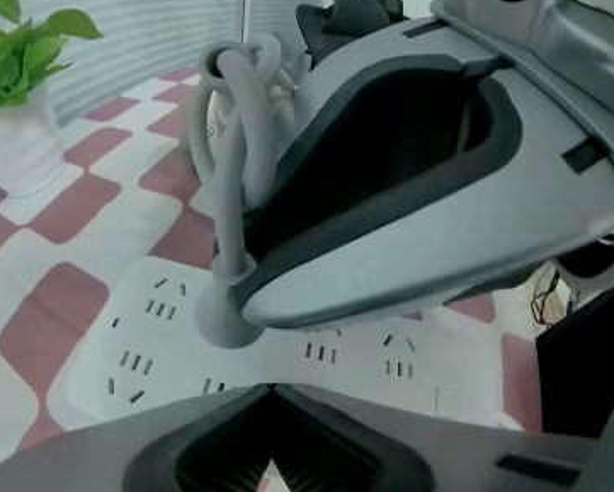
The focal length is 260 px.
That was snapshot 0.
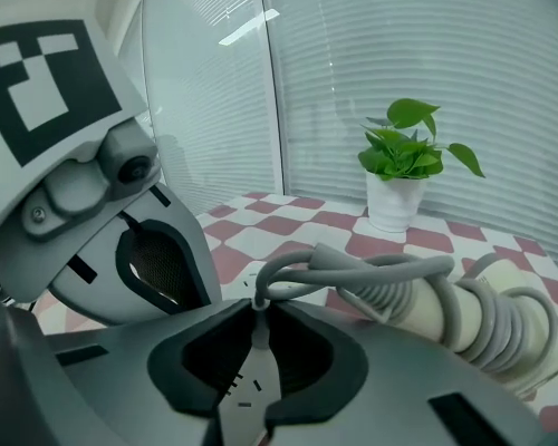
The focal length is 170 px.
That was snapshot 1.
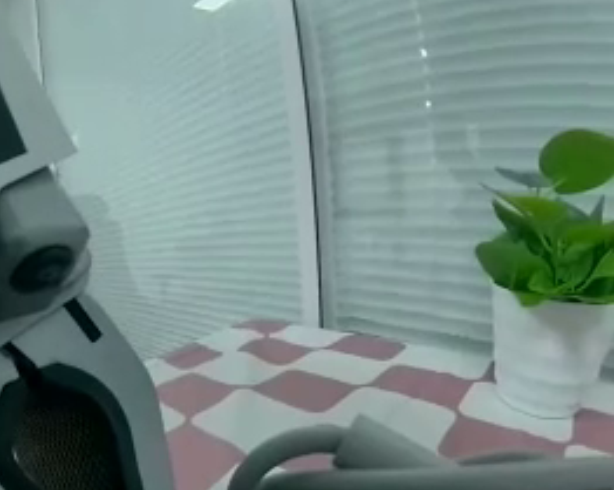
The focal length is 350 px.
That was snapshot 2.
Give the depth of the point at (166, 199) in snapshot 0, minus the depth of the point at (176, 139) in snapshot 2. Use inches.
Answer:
-21
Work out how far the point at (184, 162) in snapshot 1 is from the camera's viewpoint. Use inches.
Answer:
34
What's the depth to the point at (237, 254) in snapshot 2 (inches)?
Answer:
26
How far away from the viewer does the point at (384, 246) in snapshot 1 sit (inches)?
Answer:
9
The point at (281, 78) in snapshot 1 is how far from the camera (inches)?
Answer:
16
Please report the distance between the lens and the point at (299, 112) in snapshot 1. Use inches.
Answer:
17
